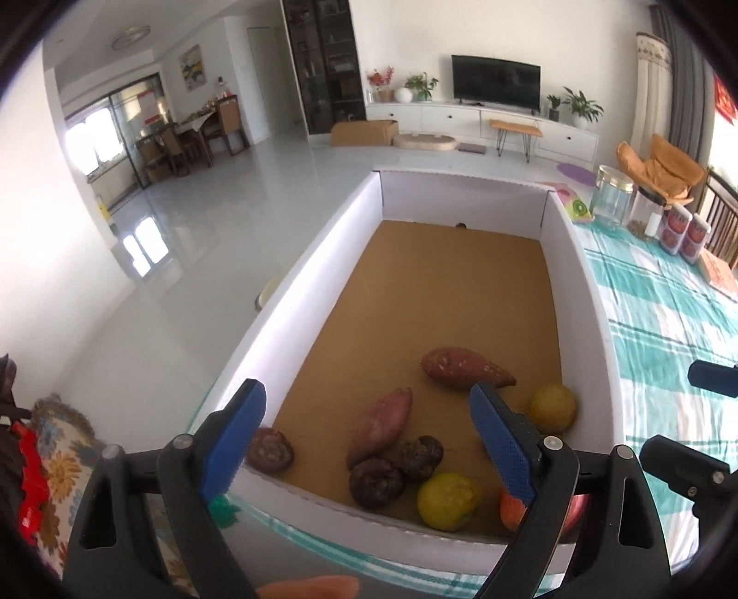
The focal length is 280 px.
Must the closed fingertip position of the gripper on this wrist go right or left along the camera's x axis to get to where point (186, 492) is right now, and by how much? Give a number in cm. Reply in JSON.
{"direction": "left", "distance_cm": 4.0}

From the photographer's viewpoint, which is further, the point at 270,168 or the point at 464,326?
the point at 270,168

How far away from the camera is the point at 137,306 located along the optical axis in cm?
134.6

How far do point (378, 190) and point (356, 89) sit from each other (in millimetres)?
2766

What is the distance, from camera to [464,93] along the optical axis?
2031mm

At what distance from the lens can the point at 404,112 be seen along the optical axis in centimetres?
231.8

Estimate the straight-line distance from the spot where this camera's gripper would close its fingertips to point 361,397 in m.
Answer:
0.149

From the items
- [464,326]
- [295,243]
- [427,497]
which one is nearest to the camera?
[427,497]

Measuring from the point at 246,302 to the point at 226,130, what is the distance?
10.197ft

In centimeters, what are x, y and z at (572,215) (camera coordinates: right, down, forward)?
(41.5, -17.9, 43.9)

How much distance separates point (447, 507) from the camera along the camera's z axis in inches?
6.14

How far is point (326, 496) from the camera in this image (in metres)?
0.202

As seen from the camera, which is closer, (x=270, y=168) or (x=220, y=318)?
(x=220, y=318)

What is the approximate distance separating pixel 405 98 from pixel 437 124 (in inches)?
16.65

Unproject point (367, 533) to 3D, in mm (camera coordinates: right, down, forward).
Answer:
(1, 117, 111)

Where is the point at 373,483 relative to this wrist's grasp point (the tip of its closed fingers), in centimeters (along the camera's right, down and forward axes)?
(0.7, 9.8, 5.2)

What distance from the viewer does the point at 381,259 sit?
410 millimetres

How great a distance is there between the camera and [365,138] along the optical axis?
7.848ft

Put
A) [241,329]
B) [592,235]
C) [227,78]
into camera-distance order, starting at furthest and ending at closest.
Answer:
[227,78], [241,329], [592,235]

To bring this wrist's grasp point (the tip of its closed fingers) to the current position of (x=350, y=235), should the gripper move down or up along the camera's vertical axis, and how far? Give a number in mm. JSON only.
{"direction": "up", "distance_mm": 127}

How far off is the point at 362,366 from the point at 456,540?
20.4cm

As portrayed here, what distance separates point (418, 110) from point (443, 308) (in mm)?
2714

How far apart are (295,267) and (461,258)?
0.242m

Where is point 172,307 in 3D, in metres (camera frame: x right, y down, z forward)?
(-1.048, 0.012, 1.294)

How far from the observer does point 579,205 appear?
431 millimetres

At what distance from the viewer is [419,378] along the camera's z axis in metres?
0.277

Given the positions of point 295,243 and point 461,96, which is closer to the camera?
point 295,243
